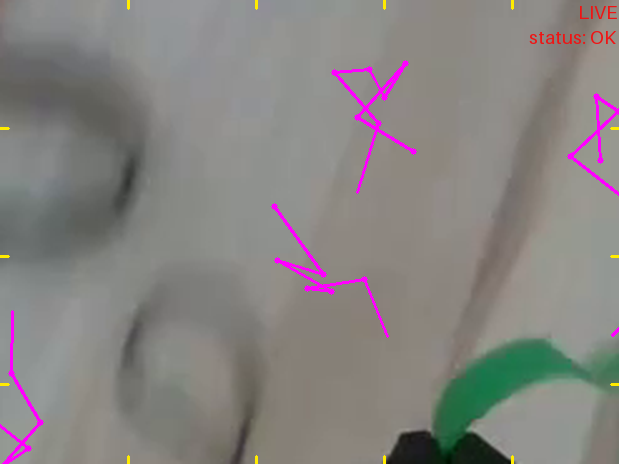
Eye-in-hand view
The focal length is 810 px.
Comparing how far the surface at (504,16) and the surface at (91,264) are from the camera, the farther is the surface at (504,16).
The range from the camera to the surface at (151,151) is 22.0 cm.
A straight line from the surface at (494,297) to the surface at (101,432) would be 11.3 cm long.
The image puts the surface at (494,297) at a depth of 22.9 cm.
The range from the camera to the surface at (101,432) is 20.5 cm.
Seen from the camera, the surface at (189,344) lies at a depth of 21.3 cm.
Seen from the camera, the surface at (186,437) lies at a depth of 20.9 cm.
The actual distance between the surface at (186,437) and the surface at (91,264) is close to 5.1 cm.
